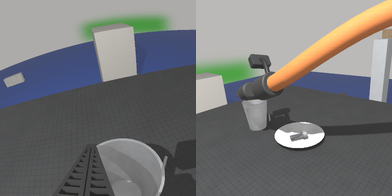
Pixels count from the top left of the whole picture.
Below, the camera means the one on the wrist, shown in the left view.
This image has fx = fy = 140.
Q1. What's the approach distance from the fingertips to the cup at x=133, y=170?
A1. 0.026 metres.

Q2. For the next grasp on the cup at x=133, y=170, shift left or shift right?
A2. Right.

